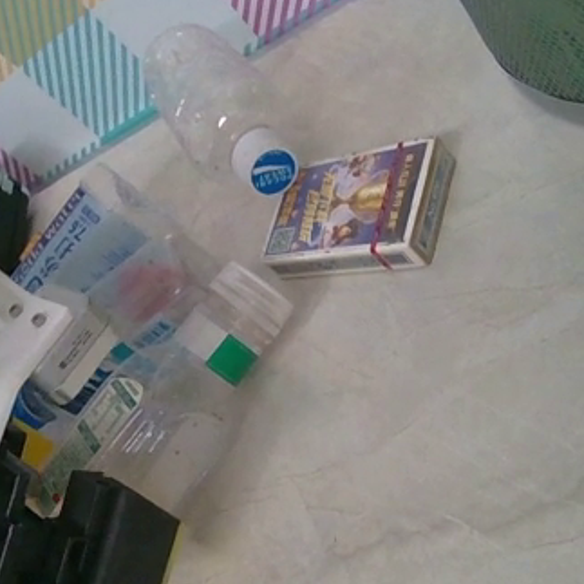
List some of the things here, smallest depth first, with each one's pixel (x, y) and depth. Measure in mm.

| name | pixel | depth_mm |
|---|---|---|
| clear plastic bottle | [167, 416] | 321 |
| clear plastic bottle | [223, 113] | 381 |

